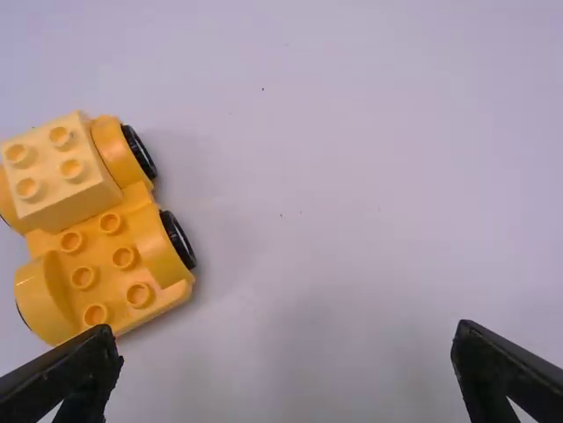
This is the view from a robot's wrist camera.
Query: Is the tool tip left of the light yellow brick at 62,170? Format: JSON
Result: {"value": false}
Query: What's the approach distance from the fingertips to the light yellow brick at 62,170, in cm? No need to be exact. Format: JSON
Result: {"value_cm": 5}
